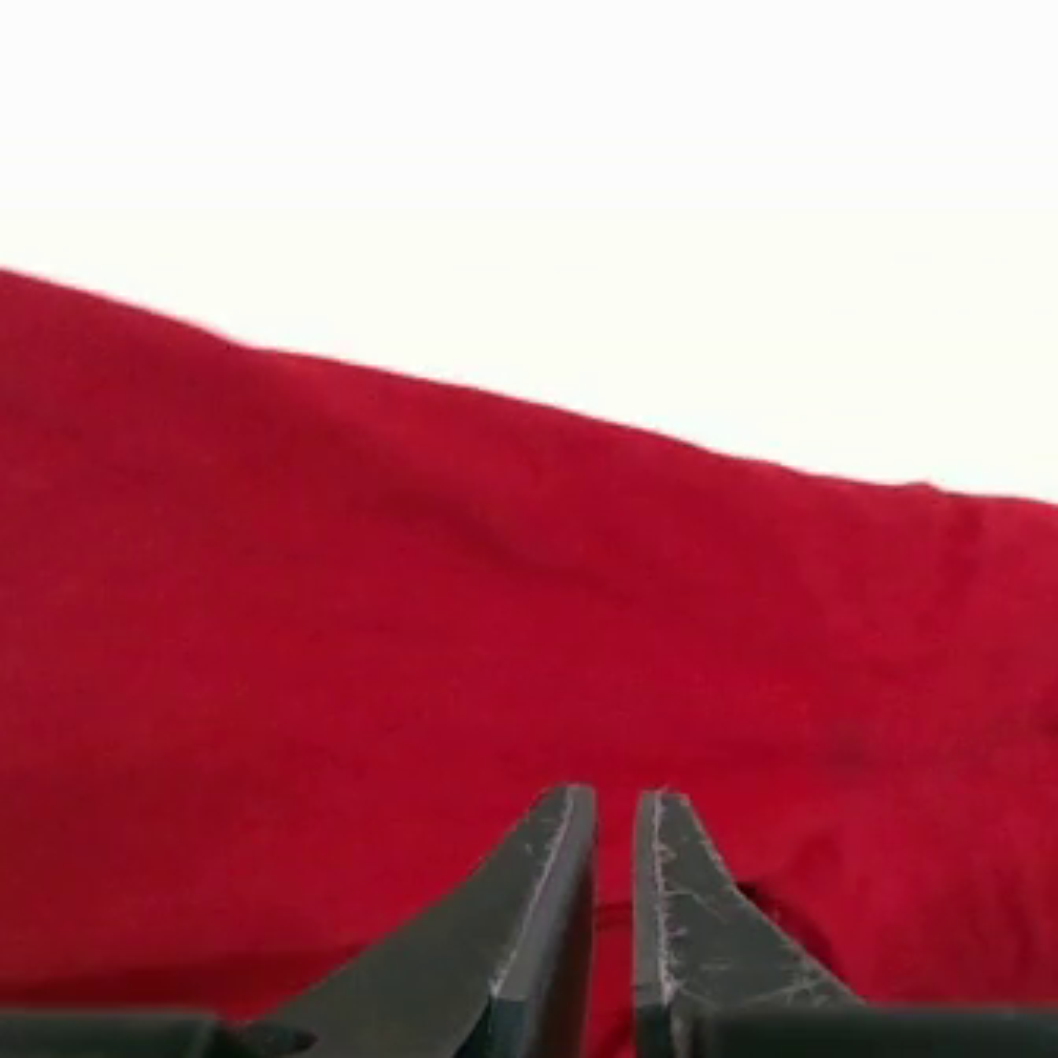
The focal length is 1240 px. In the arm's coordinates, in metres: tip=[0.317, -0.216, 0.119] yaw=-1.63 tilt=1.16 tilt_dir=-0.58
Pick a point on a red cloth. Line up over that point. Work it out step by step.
Red cloth: at (124, 653)
Spot straight below the gripper: (186, 787)
Error right in the picture: about -0.011 m
Error up in the picture: about 0.023 m
Picture right, in the arm's axes = (cos(yaw), sin(yaw)) = (cos(-1.63), sin(-1.63)) = (-0.059, -0.998)
Picture up, in the arm's axes = (-sin(yaw), cos(yaw)) = (0.998, -0.059)
Move = error right * picture right + error up * picture up = -0.011 * (-0.059, -0.998) + 0.023 * (0.998, -0.059) = (0.024, 0.010) m
Target = tip + move = (0.317, -0.216) + (0.024, 0.010) = (0.341, -0.206) m
Distance to move = sqrt(0.024^2 + 0.010^2) = 0.026 m
Lined up to begin with (within 0.02 m)? 0.026 >= 0.02, so no
